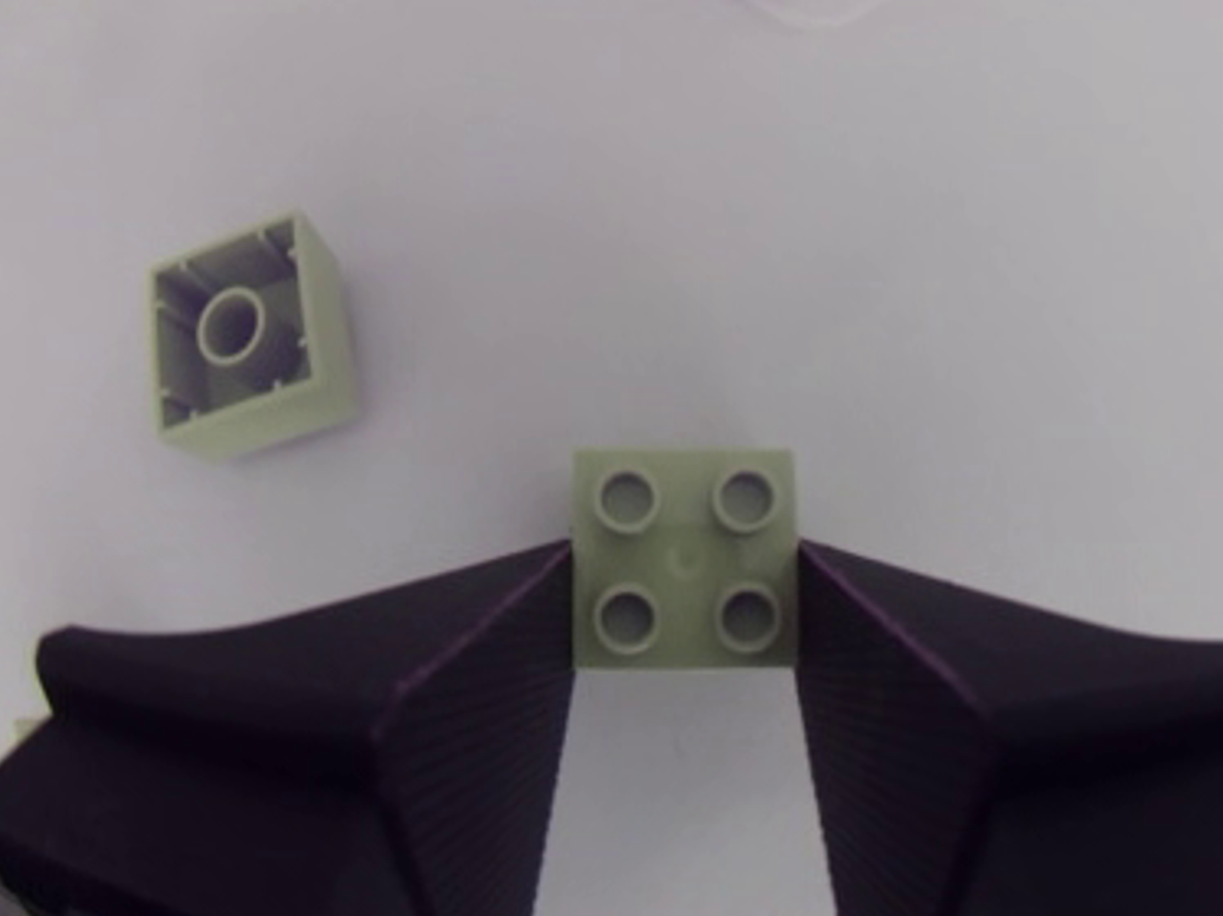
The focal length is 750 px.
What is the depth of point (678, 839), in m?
0.103
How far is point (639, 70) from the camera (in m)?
0.148
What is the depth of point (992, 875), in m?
0.037
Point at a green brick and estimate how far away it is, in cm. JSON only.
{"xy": [685, 515], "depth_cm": 9.8}
